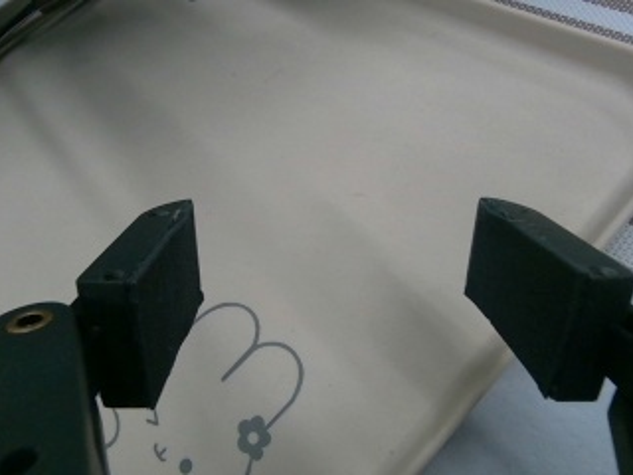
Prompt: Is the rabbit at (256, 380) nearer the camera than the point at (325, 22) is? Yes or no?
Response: yes

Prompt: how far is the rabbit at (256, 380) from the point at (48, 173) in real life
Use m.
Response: 0.160 metres or so.

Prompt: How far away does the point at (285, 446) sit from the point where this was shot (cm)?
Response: I'd estimate 12.9 centimetres.

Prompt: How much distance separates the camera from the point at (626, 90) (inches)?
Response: About 6.2 inches.

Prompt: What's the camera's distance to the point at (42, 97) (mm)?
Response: The camera is 247 millimetres from the point at (42, 97).

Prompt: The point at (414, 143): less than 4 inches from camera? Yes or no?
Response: no

